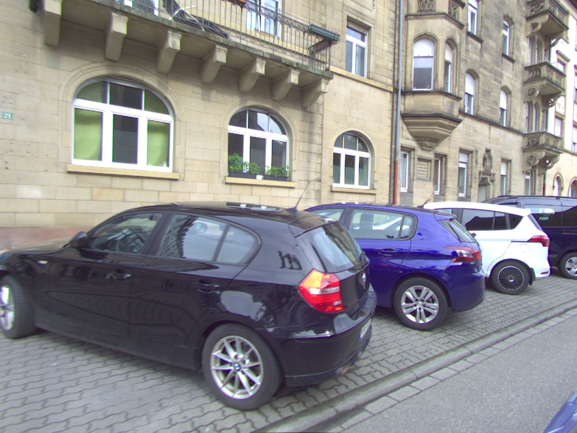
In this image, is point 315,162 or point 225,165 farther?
point 315,162

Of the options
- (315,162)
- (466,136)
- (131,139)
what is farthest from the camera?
(466,136)

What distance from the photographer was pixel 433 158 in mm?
14813

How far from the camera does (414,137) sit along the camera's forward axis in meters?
14.0

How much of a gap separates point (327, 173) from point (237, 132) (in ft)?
11.2

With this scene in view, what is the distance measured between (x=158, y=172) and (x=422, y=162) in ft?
35.5

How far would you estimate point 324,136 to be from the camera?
11329 mm

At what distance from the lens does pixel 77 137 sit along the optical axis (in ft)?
24.9

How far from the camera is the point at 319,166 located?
10.7 metres

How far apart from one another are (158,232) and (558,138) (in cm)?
2429

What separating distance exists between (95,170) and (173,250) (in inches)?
205

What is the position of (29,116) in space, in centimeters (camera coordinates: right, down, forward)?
(-477, -178, 673)

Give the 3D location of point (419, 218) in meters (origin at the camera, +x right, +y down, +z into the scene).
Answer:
(1.67, 0.02, 4.49)

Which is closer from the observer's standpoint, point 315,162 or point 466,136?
point 315,162

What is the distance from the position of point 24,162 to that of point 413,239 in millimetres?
6916

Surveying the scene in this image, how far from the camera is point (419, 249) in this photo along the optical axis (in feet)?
14.3

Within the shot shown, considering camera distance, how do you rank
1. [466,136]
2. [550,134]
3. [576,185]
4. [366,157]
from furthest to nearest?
[576,185] > [550,134] > [466,136] > [366,157]

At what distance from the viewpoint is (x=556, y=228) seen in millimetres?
8048

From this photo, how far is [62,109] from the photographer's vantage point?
7.03m

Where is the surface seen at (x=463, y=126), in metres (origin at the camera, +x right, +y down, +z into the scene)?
(8.01, -3.93, 16.01)

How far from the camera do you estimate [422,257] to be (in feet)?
14.3

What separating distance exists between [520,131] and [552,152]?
284 cm

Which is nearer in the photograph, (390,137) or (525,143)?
(390,137)
